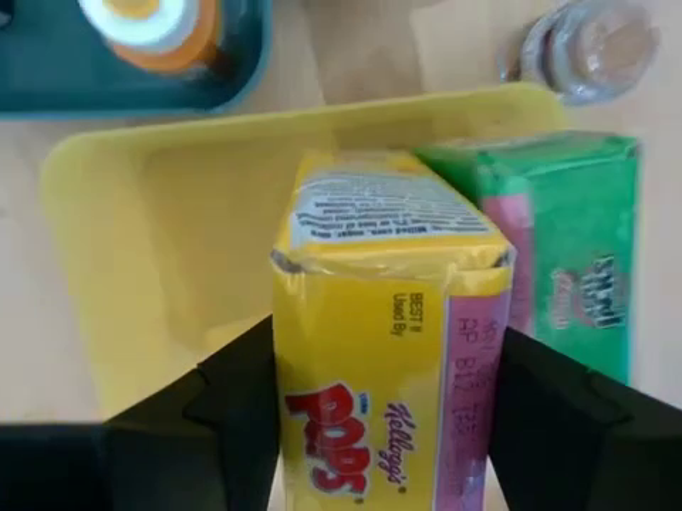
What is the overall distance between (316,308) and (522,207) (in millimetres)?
63

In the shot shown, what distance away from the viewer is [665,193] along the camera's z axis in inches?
9.63

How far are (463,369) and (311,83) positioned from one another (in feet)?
0.571

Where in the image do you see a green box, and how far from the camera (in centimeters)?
(569, 243), 11.3 centimeters

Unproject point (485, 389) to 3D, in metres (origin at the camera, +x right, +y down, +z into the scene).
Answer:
(0.025, 0.023, 0.081)

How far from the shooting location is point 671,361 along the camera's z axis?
0.272 metres

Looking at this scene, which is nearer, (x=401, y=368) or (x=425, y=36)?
(x=401, y=368)

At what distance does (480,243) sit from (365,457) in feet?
0.140

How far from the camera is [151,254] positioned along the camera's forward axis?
0.231m

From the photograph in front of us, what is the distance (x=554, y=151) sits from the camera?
11.5 centimetres

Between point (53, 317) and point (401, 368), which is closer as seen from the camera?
point (401, 368)

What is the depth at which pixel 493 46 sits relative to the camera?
0.218 m

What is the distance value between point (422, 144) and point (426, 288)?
166 millimetres

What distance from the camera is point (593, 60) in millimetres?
167

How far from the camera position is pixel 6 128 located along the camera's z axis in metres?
0.210

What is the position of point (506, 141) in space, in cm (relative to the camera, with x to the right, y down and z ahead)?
(4.7, -3.2, 13.0)

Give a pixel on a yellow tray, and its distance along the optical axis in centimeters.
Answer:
[157, 243], 22.9 centimeters

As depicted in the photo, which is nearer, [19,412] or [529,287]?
[529,287]

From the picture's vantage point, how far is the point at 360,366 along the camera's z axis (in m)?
0.077
